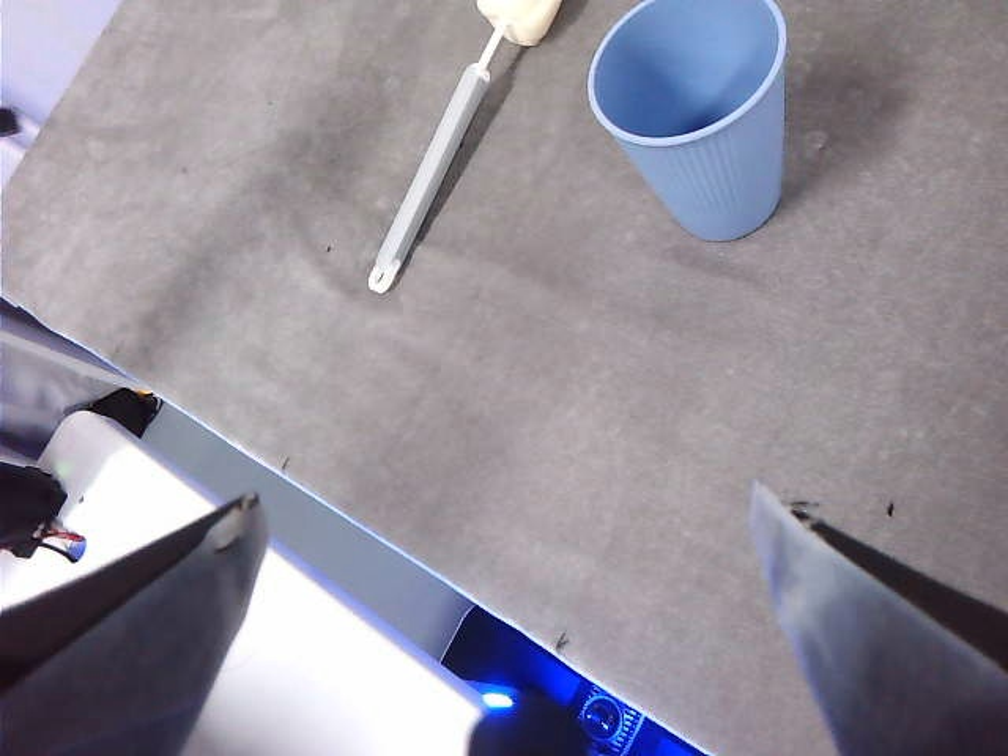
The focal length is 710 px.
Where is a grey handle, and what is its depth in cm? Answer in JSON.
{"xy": [474, 82], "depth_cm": 48.4}
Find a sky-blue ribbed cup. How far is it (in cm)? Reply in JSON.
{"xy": [687, 71], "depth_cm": 35.2}
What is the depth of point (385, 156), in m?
0.518
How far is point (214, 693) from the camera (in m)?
0.429
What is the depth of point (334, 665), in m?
0.400
